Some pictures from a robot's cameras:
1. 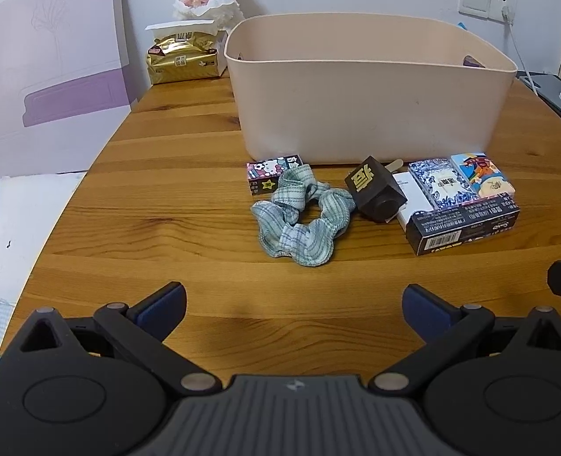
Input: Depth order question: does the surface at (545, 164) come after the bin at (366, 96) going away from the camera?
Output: yes
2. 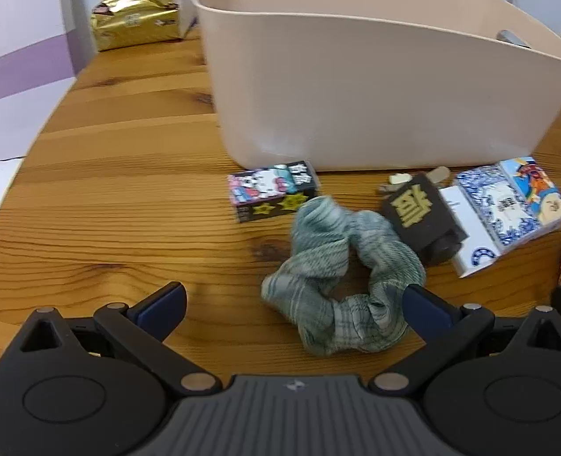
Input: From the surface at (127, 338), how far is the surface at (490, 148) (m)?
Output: about 0.251 m
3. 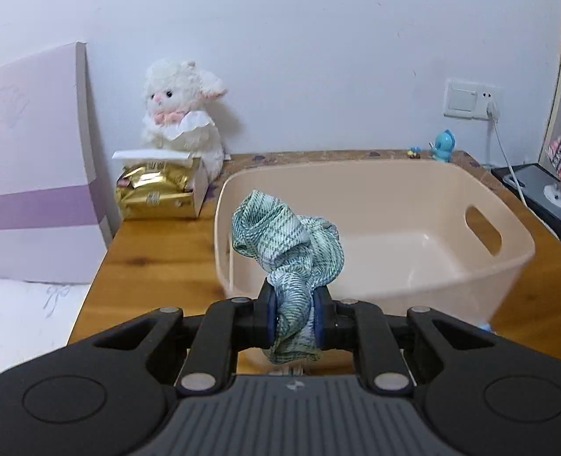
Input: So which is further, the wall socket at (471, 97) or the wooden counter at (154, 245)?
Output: the wall socket
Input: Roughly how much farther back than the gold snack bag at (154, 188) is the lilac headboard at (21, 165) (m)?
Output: about 0.074 m
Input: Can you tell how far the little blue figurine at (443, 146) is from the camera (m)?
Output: about 0.638 m
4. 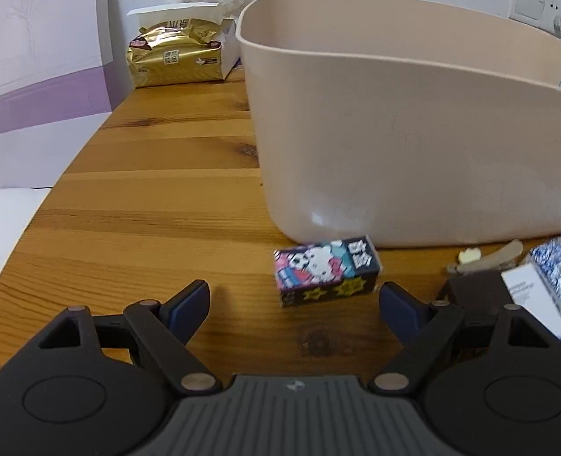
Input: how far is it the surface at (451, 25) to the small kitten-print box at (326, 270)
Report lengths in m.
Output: about 0.266 m
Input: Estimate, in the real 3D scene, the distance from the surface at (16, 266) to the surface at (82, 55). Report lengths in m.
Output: about 0.463 m
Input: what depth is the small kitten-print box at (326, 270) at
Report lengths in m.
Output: about 0.157 m
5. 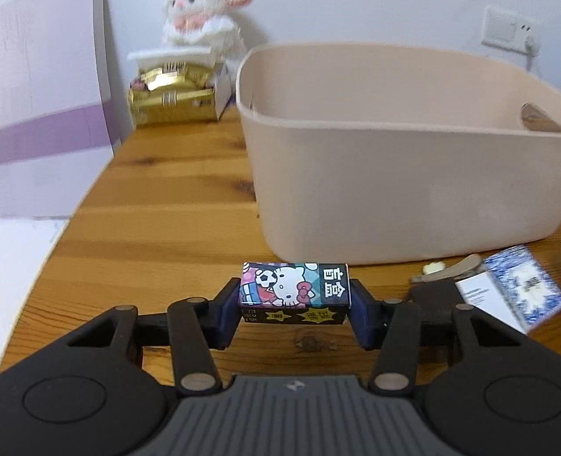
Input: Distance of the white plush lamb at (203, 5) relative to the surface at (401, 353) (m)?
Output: about 0.540 m
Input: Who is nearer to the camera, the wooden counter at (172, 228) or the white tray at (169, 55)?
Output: the wooden counter
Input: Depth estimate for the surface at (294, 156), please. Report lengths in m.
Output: about 0.161 m
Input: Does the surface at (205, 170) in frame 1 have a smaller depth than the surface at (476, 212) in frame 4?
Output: no
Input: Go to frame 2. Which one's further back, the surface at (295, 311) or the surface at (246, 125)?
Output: the surface at (246, 125)
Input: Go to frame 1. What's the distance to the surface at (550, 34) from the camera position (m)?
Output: about 0.555 m
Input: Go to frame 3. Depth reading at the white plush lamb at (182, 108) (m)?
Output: about 0.523 m
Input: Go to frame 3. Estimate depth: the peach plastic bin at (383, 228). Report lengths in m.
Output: about 0.433 m
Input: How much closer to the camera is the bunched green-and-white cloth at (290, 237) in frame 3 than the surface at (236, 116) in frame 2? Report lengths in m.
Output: 0.040 m
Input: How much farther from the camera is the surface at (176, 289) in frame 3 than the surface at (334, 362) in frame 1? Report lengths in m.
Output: 0.185 m
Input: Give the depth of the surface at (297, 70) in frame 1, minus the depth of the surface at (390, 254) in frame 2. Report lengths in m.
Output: 0.082 m
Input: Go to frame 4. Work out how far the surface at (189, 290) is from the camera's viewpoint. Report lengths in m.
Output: about 0.133 m
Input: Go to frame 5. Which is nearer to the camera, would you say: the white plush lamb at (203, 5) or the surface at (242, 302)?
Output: the surface at (242, 302)
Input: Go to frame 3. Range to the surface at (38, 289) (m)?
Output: about 0.678 m
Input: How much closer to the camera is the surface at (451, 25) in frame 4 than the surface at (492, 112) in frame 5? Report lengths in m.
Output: 0.076 m
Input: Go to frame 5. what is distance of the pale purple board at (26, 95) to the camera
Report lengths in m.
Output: about 0.506 m
